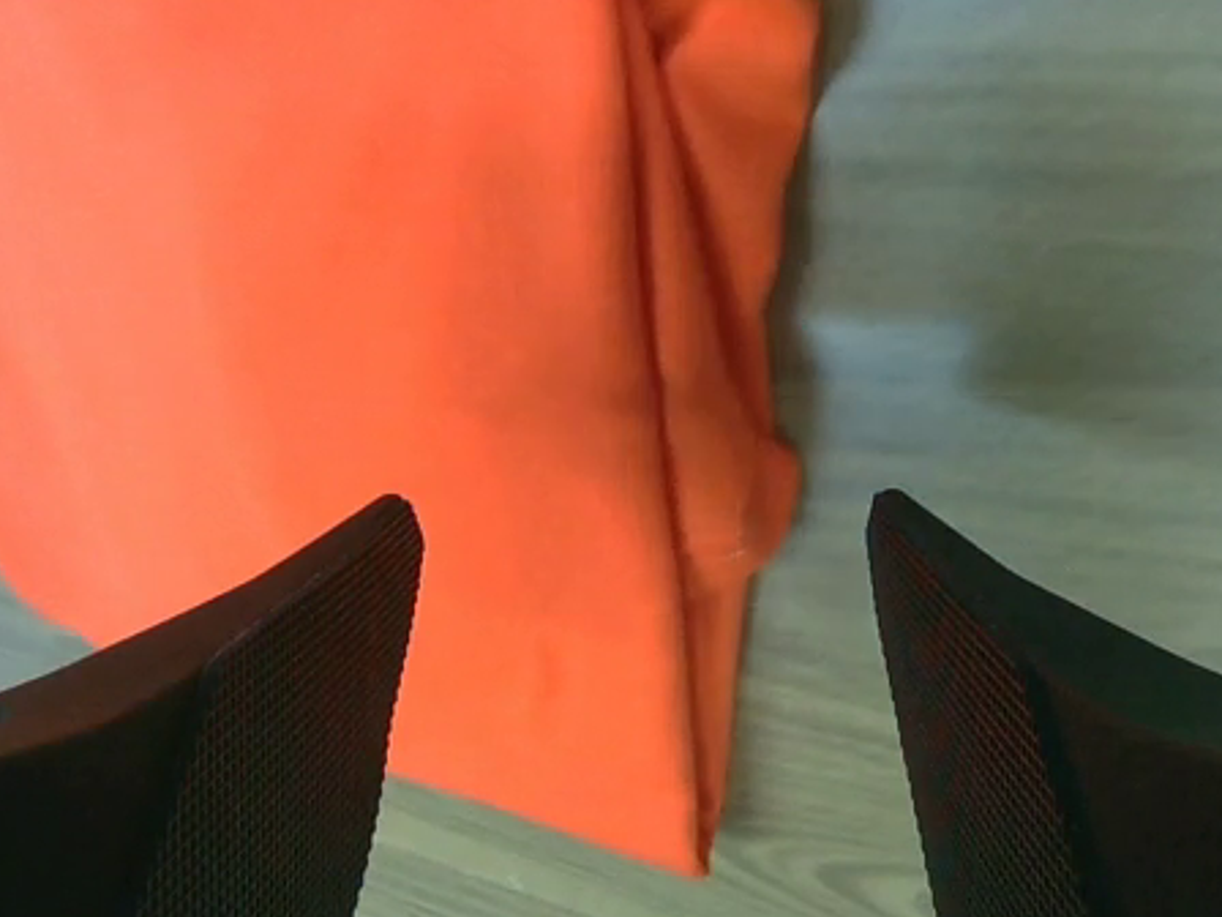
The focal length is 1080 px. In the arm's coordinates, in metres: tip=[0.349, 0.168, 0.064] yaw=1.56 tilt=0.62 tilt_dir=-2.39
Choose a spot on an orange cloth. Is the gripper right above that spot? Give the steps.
Orange cloth: at (317, 88)
Where the gripper would land: (735, 418)
Error right in the picture: about -0.076 m
Error up in the picture: about 0.049 m
Picture right, in the arm's axes = (cos(yaw), sin(yaw)) = (cos(1.56), sin(1.56)) = (0.011, 1.000)
Picture up, in the arm's axes = (-sin(yaw), cos(yaw)) = (-1.000, 0.011)
Move = error right * picture right + error up * picture up = -0.076 * (0.011, 1.000) + 0.049 * (-1.000, 0.011) = (-0.050, -0.075) m
New position = tip + move = (0.349, 0.168) + (-0.050, -0.075) = (0.299, 0.093) m
Length of the move = sqrt((-0.050)^2 + (-0.075)^2) = 0.090 m
Lined up (within 0.02 m)? 0.090 >= 0.02, so no
